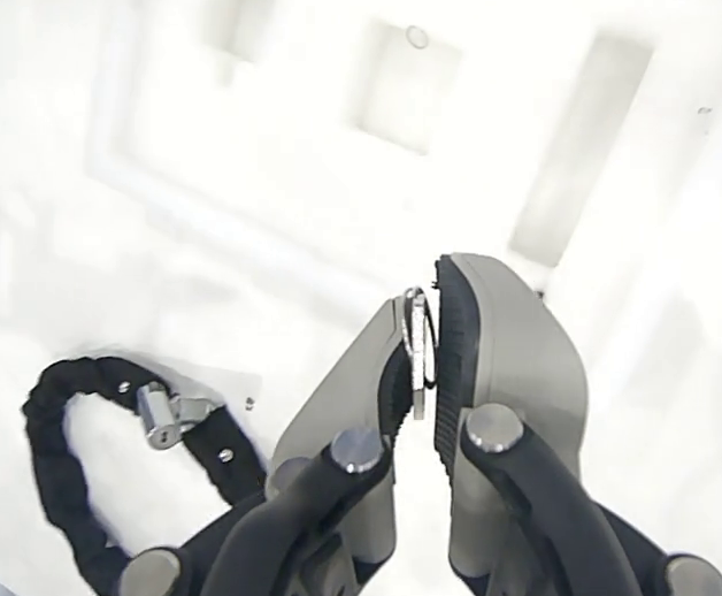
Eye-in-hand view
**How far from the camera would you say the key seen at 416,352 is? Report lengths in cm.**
I'd estimate 11.4 centimetres.

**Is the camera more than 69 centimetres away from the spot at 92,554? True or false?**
False.

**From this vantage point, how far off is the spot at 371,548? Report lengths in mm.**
Around 93 millimetres.

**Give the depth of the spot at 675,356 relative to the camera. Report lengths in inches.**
Looks like 9.6 inches.

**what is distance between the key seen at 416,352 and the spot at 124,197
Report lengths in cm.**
Close to 31.9 centimetres.

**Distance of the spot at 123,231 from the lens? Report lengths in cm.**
The depth is 38.2 centimetres.

